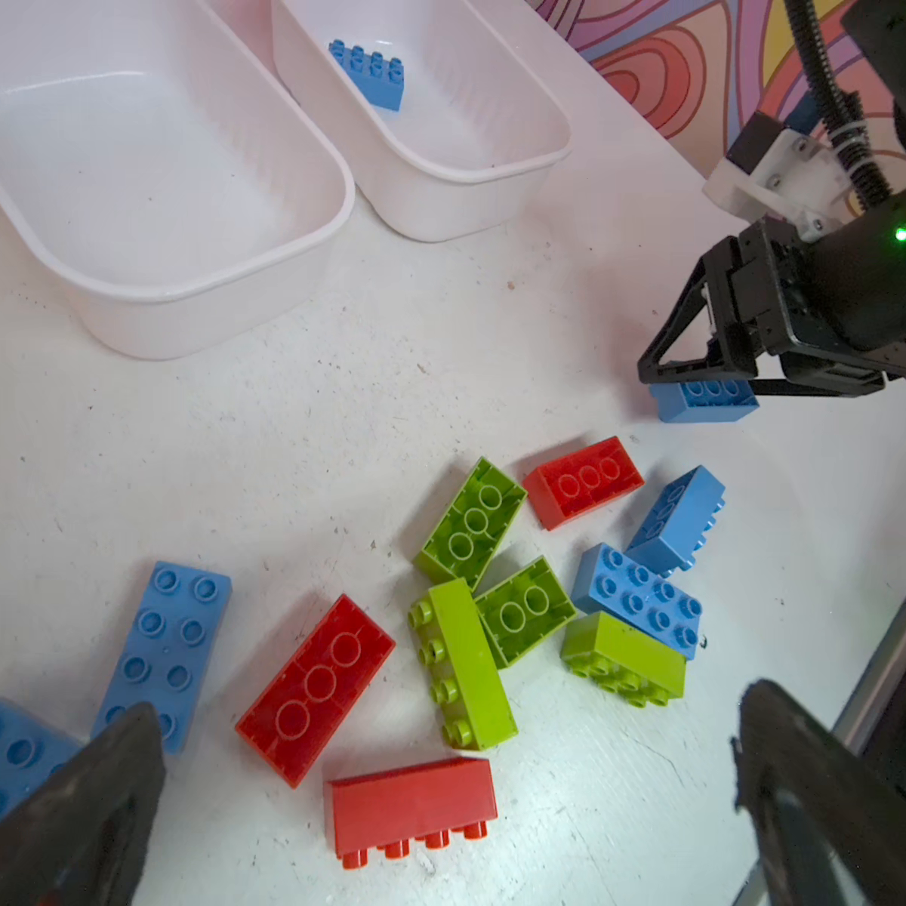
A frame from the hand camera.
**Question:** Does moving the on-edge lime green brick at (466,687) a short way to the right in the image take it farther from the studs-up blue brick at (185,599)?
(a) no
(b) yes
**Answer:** (b)

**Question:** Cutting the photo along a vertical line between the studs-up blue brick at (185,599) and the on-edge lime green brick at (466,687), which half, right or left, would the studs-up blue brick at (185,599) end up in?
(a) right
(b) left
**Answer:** (b)

